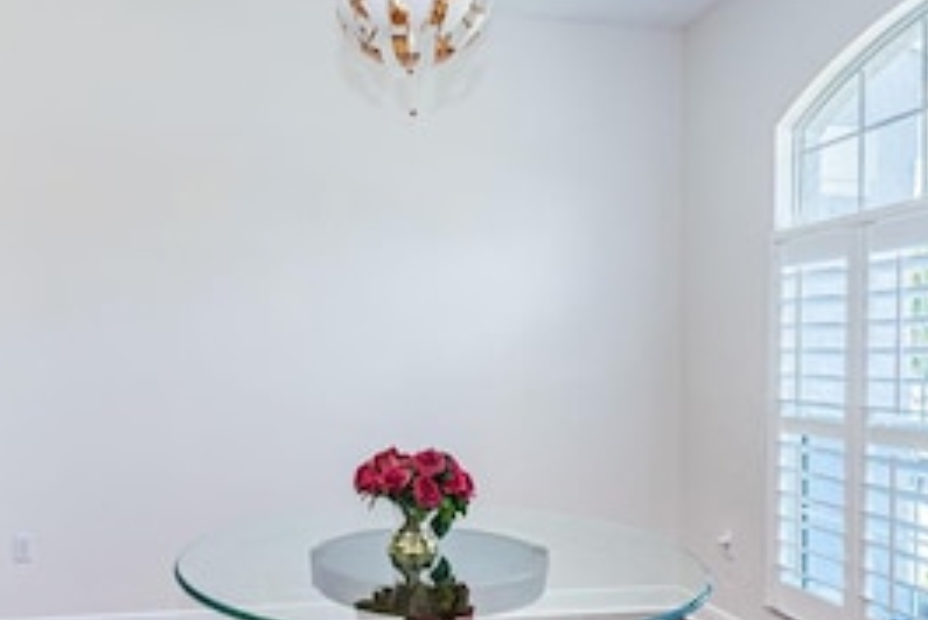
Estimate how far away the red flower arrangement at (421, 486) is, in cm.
220.7
